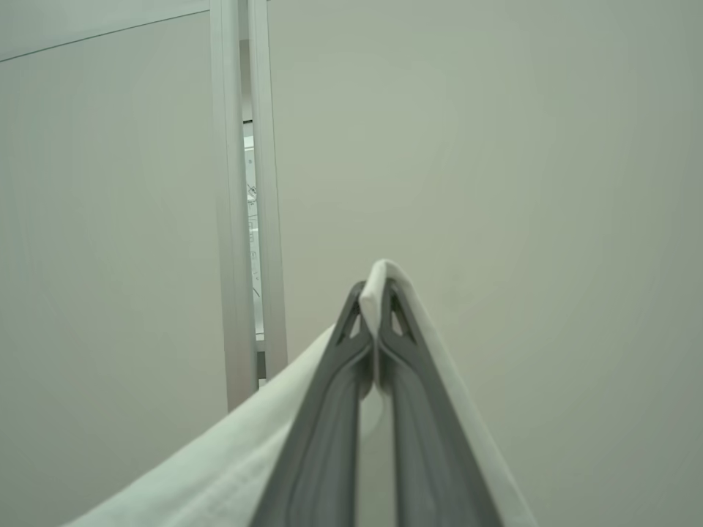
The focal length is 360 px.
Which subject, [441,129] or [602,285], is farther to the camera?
[441,129]

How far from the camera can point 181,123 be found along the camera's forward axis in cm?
55.5

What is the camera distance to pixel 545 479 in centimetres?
41.4

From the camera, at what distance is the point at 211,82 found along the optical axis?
55.4cm

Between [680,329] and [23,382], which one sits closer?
[680,329]

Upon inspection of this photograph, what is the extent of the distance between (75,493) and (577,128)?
2.794ft

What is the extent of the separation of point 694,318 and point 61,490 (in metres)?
0.872

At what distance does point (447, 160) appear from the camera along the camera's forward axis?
486 mm

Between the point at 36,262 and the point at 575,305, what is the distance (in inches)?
30.62

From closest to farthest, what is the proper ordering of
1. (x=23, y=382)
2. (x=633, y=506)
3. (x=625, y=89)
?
1. (x=633, y=506)
2. (x=625, y=89)
3. (x=23, y=382)

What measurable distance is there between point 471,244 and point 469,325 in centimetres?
10.4

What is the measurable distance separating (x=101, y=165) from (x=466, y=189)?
1.817ft

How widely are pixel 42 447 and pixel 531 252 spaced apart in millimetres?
736

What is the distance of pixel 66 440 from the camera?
20.24 inches

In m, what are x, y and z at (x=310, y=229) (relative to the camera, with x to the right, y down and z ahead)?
(-0.056, -0.047, 0.504)

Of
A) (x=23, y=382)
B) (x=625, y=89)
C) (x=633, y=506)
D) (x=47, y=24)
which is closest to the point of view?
(x=633, y=506)

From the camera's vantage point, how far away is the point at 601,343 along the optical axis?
42.9 cm

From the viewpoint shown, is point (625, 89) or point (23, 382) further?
point (23, 382)

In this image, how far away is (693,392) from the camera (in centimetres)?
40.4

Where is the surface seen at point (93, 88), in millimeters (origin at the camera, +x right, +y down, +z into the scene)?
(-419, -284, 585)

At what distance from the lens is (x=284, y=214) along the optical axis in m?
0.514

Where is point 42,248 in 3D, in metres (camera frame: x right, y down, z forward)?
(-0.480, -0.023, 0.563)

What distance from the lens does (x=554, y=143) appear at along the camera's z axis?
46.7 cm
